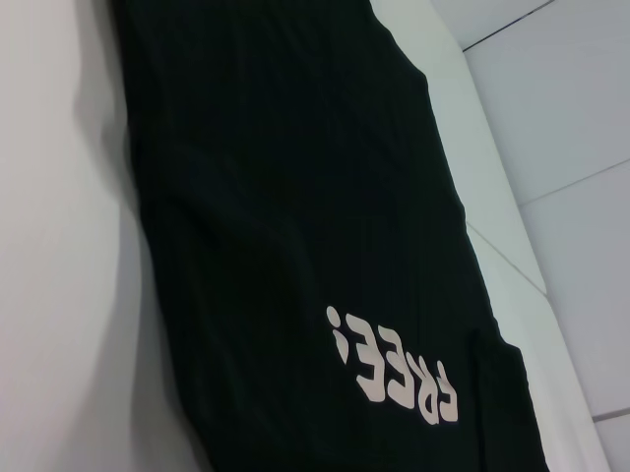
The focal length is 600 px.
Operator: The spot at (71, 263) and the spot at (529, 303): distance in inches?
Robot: 29.9 inches
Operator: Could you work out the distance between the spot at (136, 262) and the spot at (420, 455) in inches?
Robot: 9.2 inches
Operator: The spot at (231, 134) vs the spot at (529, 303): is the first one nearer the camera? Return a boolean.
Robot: True
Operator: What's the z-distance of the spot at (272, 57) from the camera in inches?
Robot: 16.7 inches
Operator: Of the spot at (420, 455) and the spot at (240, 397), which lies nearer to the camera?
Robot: The spot at (240, 397)
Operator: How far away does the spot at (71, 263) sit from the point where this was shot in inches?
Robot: 8.5 inches
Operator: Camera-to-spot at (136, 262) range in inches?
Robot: 9.6 inches
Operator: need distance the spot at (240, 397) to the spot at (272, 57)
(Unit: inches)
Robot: 10.3 inches
